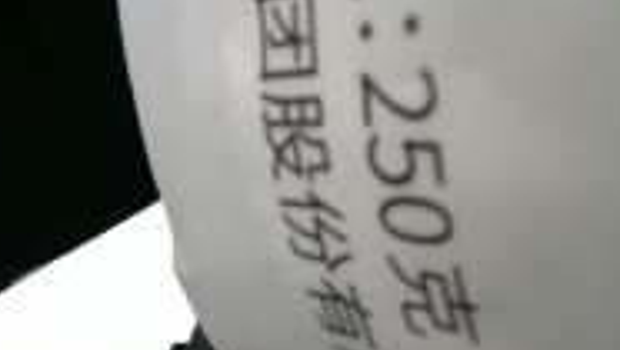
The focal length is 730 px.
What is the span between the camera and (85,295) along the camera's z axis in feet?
1.138

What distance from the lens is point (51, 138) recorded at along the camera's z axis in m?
0.916

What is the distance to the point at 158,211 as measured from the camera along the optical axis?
1.301 ft

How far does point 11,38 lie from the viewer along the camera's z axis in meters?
0.877

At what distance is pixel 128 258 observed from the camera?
363 mm

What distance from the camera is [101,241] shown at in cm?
39.1

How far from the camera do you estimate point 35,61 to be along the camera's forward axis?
2.918 ft

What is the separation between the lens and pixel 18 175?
91.1 cm
